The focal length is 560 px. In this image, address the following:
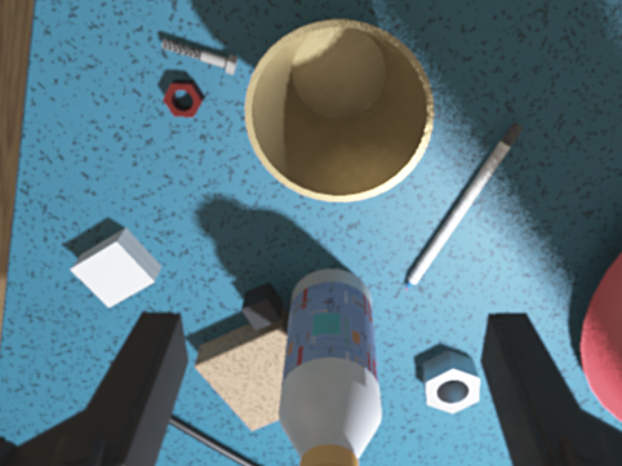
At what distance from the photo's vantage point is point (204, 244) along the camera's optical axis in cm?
38.4

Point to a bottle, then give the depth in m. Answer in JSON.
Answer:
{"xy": [329, 384], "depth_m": 0.300}

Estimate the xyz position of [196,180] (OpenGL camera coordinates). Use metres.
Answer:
(-0.072, 0.034, -0.359)

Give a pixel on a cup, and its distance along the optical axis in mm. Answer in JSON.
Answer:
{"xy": [340, 110], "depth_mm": 328}

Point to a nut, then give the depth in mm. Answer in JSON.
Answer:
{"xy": [176, 105], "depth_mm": 329}

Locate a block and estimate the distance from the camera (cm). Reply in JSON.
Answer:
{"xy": [262, 306], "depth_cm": 38.3}

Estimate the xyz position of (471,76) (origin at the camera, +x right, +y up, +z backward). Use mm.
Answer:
(93, 91, -318)

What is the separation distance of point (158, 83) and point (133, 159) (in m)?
0.053

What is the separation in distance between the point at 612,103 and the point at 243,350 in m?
0.287

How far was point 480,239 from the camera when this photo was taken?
0.373 m

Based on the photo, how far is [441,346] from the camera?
1.382ft

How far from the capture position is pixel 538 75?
0.316 meters

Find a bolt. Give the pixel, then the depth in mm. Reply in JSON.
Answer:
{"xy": [203, 56], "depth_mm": 312}

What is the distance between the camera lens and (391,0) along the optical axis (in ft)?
0.982

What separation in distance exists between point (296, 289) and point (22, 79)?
80.0 centimetres

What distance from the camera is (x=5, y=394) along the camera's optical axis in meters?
0.461

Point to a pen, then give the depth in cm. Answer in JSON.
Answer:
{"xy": [465, 203], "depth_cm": 35.2}

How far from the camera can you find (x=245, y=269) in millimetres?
392

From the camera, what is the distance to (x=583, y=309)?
399mm
